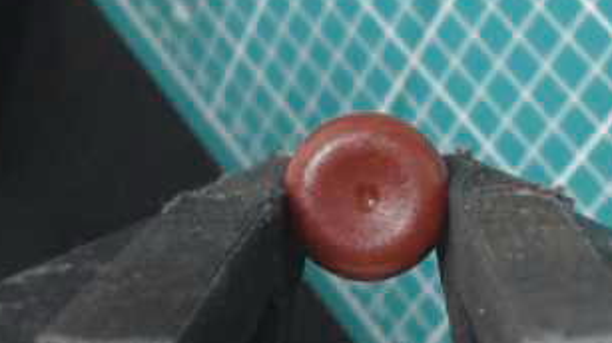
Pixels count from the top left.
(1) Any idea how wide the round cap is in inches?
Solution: About 0.7 inches.
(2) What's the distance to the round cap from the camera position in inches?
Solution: About 5.5 inches from the camera.
